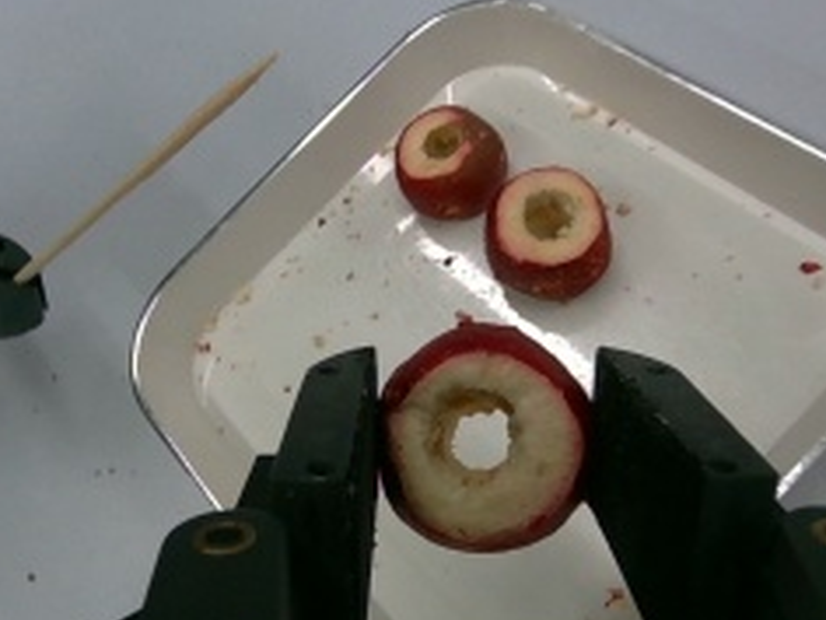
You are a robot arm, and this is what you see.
In the image, the cored red fruit @ (484, 509) is, relative to the tray @ (768, 288), on the left.
the tray @ (768, 288) is the destination; in depth from the camera, the cored red fruit @ (484, 509) goes farther
The vertical direction in the picture that takes the cored red fruit @ (484, 509) to the tray @ (768, 288) is up.
